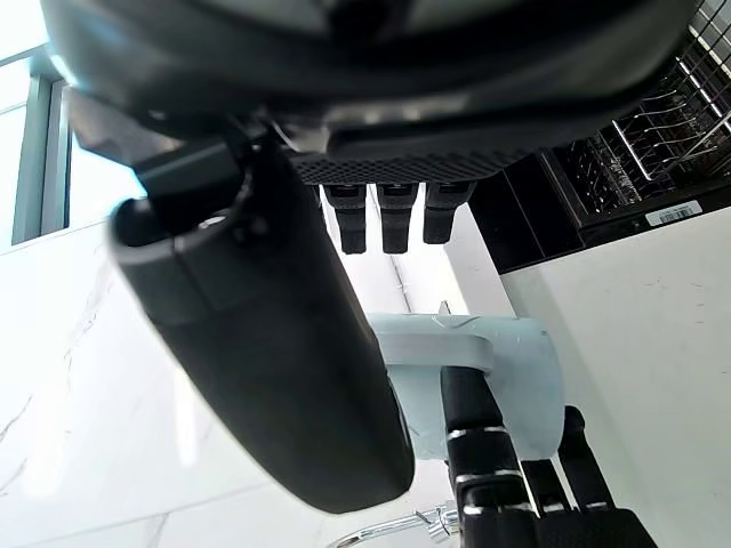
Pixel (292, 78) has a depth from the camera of 1.7 in.
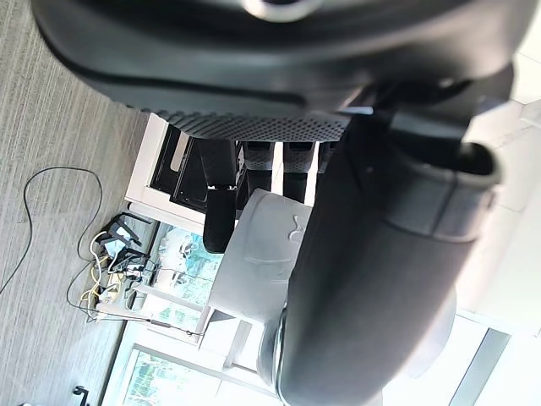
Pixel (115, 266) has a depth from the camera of 66.3 in.
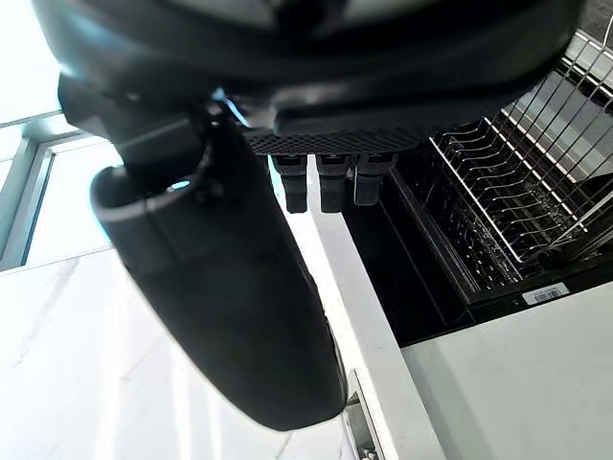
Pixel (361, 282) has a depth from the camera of 12.6 in.
